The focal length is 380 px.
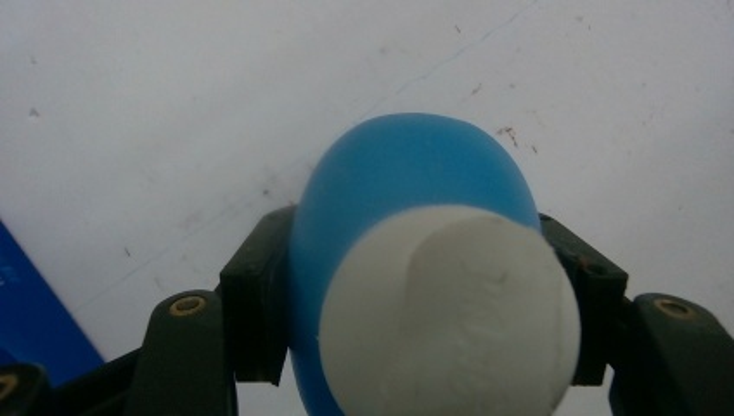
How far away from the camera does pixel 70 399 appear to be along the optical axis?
2.39 inches

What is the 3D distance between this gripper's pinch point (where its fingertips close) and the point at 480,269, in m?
0.06

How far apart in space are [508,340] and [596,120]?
23.0 cm

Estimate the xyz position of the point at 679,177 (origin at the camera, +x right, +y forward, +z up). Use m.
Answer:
(0.198, 0.237, 0.020)

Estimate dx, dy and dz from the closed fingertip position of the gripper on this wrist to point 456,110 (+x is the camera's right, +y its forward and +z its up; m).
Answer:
(0.045, 0.119, 0.068)

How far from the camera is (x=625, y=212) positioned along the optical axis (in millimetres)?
236

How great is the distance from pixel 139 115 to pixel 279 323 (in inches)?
8.26

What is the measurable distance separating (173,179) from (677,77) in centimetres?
32.2

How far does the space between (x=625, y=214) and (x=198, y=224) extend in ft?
0.88

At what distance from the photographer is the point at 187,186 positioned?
0.760 ft

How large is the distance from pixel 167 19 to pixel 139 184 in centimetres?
10.2

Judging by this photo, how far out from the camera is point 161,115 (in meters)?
0.23

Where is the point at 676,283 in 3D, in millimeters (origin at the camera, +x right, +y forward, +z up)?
(197, 238, -48)

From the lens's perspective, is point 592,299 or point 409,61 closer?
point 592,299

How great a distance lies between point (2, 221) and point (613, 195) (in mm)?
381

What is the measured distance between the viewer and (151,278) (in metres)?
0.23

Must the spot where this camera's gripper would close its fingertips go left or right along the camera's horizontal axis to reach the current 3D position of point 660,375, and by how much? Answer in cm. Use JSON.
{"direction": "right", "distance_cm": 3.4}

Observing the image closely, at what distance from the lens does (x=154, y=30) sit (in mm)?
229

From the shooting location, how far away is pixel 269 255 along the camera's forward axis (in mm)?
79

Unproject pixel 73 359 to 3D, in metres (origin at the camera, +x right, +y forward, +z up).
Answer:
(-0.170, 0.215, -0.087)

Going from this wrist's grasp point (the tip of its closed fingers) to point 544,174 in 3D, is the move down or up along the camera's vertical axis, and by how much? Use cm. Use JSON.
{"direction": "up", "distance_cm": 2.9}

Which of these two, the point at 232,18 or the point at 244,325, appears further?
the point at 232,18

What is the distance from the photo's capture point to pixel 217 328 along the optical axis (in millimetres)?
63

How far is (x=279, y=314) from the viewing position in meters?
0.08
